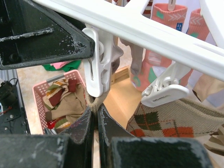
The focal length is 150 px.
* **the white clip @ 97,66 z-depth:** 11.0 cm
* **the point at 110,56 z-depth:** 11.9 cm
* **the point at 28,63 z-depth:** 11.6 cm
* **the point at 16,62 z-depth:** 12.4 cm
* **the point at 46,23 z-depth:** 10.8 cm
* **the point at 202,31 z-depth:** 37.8 cm
